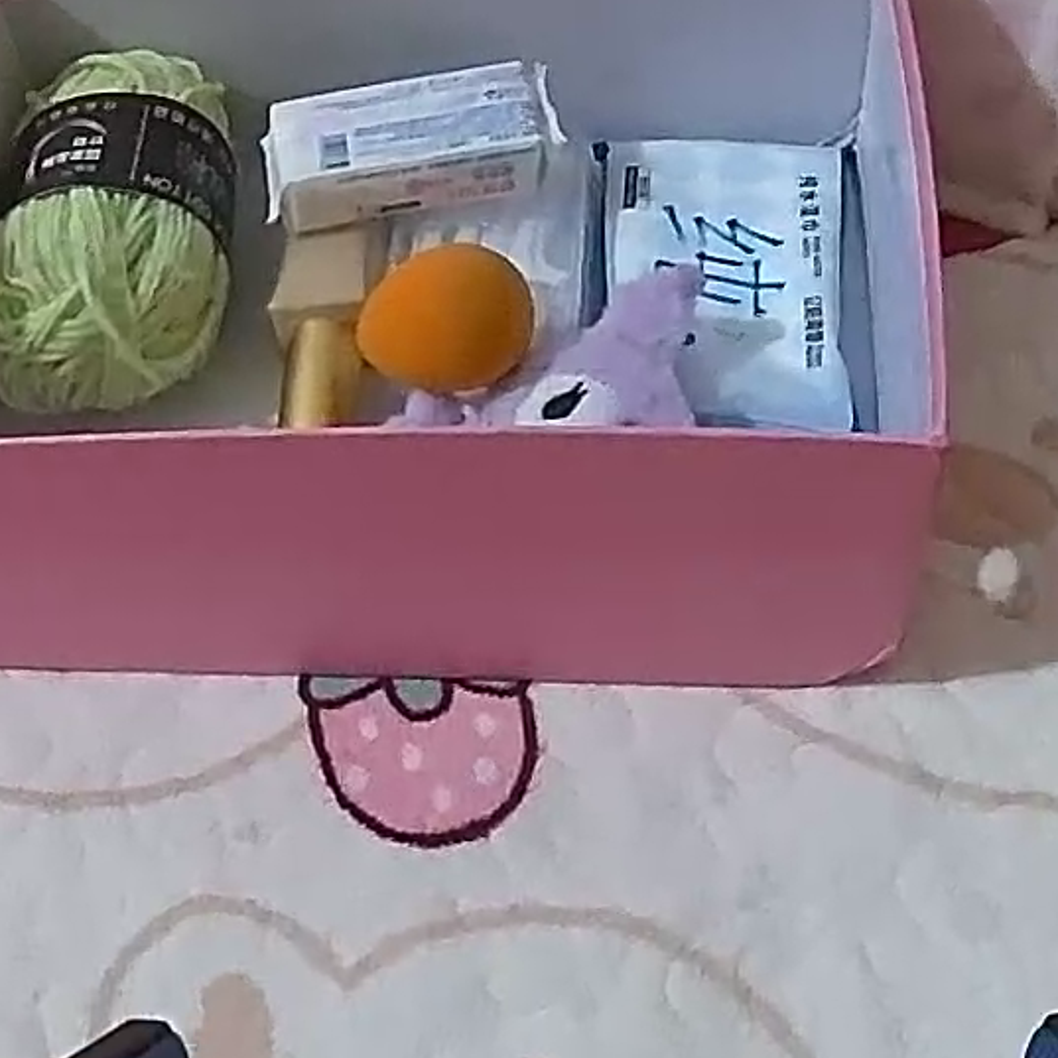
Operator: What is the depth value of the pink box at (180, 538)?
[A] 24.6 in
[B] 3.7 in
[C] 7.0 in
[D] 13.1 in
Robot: D
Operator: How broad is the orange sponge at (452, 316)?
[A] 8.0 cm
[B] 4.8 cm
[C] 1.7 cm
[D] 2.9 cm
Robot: B
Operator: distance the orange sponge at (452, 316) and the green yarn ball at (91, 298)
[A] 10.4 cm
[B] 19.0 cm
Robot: A
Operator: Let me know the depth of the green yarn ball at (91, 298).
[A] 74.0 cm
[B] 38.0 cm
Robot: B
